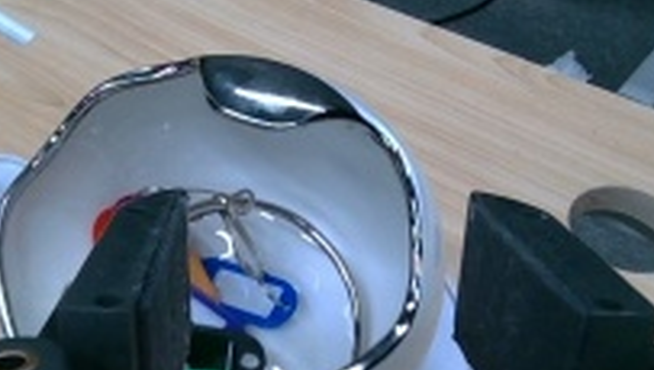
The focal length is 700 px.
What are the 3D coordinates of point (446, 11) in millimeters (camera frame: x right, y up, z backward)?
(256, 378, -1582)

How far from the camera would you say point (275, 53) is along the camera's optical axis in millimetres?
405

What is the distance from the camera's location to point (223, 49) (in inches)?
16.01

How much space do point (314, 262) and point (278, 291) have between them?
0.017 metres

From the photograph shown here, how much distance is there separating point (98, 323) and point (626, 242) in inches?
12.00

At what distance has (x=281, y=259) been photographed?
0.263 metres

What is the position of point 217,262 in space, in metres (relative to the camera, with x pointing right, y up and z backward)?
(-0.042, -0.029, -0.261)

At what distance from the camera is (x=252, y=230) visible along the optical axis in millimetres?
256

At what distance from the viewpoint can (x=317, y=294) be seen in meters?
0.259

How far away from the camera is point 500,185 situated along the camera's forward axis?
338mm

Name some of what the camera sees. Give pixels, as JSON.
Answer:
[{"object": "wire ring", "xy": [298, 262]}]

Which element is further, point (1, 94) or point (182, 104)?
point (1, 94)

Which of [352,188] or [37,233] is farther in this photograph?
[352,188]

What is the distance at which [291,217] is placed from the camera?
0.843 feet

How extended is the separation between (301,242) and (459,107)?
150 millimetres

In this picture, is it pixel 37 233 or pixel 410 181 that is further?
pixel 37 233

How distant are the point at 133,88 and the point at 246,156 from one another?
53 millimetres

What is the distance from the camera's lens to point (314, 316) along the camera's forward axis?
0.838 ft
